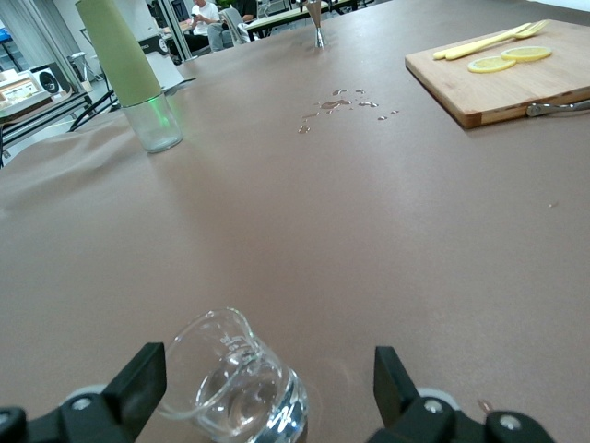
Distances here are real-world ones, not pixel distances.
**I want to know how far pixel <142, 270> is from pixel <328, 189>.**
Estimated: 18.9 cm.

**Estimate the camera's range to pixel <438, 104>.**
Close to 45.7 cm.

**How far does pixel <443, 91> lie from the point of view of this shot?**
Its depth is about 44.4 cm.

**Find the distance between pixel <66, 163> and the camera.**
Approximately 69.2 cm.

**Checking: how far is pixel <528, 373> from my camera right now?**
16.3 cm or so.

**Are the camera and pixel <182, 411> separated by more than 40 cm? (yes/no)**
No.

